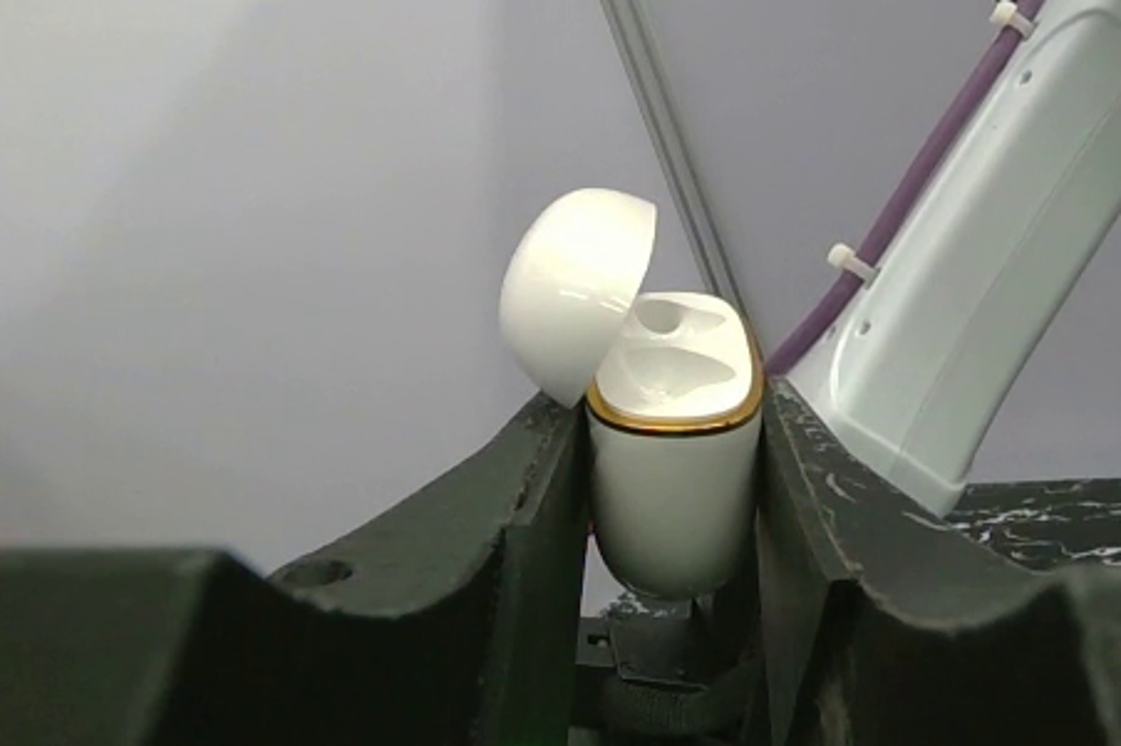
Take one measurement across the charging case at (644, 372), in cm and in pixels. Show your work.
Real size ≈ 5.3 cm
Endpoints: (565, 196), (733, 571)
Apparent size = √((733 - 565)² + (571 - 196)²) = 411 px
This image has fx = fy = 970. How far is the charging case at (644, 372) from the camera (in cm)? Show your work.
Distance = focal length × real size / apparent size = 970 × 5.3 / 411 = 12.5 cm
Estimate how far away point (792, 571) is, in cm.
8.9
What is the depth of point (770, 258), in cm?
106.5
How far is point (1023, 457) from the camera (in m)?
0.92
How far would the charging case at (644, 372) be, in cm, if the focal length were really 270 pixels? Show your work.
Distance = focal length × real size / apparent size = 270 × 5.3 / 411 = 3.5 cm
